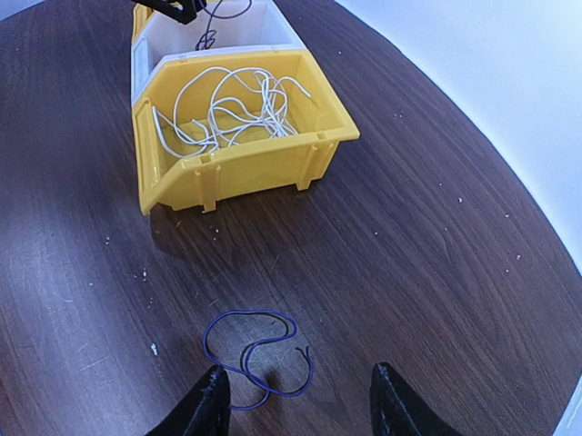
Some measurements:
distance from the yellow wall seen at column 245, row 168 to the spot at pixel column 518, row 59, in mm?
About 434 millimetres.

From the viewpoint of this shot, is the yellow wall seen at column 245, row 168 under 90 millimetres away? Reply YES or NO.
NO.

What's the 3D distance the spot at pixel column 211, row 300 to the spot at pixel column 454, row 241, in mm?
About 256 millimetres.

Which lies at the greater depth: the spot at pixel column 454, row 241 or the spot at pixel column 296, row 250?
The spot at pixel column 454, row 241.

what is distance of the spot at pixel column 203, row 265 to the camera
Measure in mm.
About 244 millimetres.

